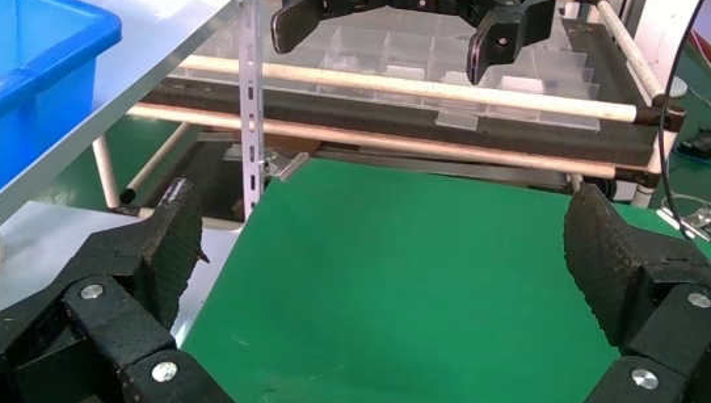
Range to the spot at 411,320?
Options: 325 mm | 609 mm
609 mm
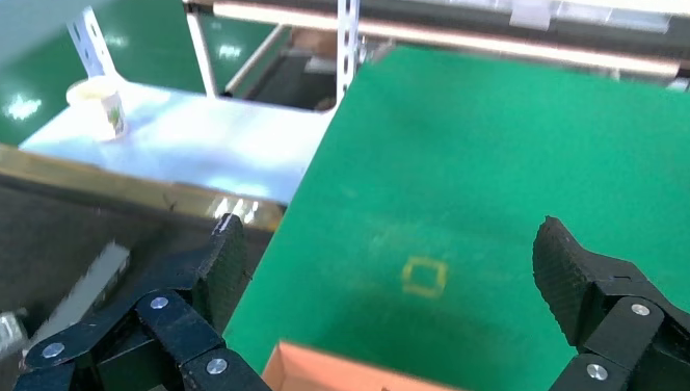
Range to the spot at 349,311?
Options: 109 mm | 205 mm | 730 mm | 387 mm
387 mm
